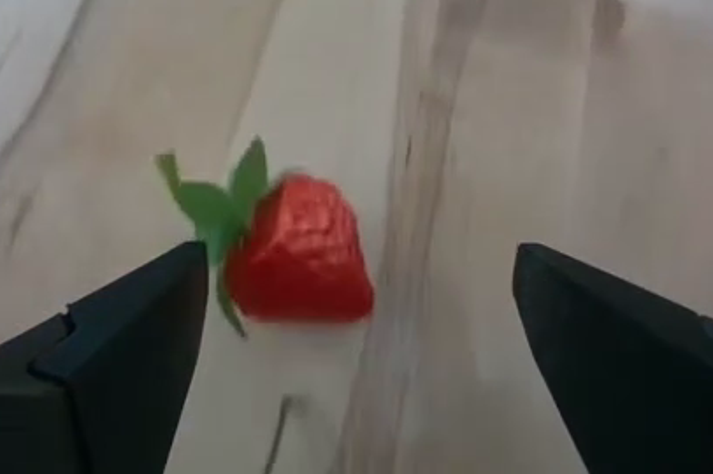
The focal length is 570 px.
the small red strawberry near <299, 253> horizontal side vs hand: left
